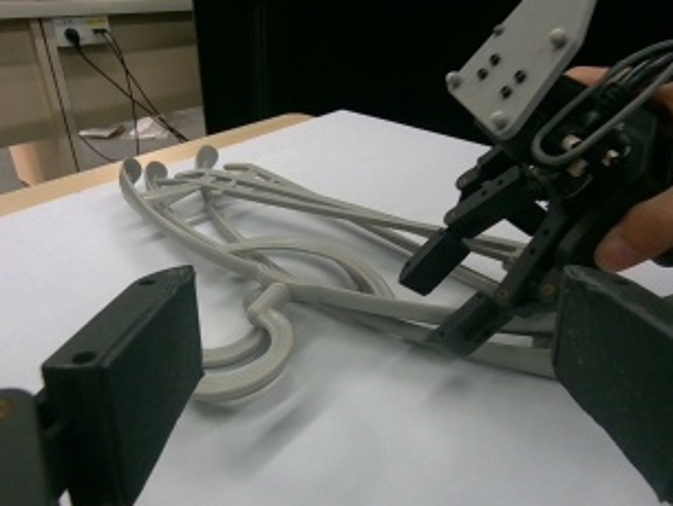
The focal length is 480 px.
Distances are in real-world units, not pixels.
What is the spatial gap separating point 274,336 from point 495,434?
0.122m

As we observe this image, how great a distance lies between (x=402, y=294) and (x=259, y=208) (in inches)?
6.51

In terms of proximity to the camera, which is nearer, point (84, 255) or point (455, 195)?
point (84, 255)

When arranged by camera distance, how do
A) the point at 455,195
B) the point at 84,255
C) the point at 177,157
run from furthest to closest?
the point at 177,157 → the point at 455,195 → the point at 84,255

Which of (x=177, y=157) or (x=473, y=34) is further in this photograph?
(x=473, y=34)

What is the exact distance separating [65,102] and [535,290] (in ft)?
5.699

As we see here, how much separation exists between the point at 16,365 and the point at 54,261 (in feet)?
0.349

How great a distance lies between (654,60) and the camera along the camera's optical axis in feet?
0.604

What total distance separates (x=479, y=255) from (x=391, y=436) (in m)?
0.159

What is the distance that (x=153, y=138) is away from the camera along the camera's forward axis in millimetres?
2199

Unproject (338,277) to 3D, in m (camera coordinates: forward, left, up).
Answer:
(0.339, -0.002, -0.017)

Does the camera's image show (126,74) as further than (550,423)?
Yes

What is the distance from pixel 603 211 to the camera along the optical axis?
7.67 inches

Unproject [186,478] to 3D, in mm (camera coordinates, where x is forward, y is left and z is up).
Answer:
(205, 65, -97)

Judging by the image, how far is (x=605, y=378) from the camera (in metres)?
0.085

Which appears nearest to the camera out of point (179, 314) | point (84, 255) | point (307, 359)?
point (179, 314)

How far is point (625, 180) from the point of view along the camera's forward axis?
18.9 cm

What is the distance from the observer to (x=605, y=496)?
0.678 ft

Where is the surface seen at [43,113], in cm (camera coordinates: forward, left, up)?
(154.3, 94.4, 44.7)

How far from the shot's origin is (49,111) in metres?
1.554

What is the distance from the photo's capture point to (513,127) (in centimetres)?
19.0

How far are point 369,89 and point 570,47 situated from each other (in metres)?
1.153

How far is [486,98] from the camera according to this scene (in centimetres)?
20.4
